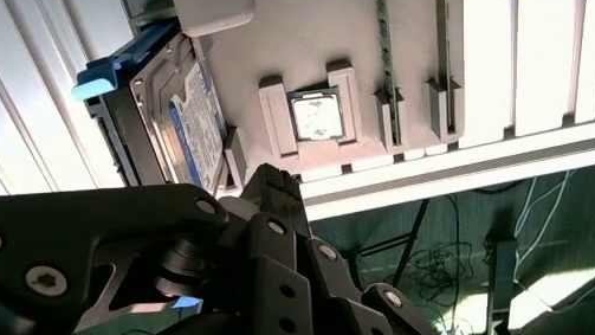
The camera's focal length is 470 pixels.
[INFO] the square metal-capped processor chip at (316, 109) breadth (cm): 3.4
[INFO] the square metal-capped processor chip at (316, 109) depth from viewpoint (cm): 32.6
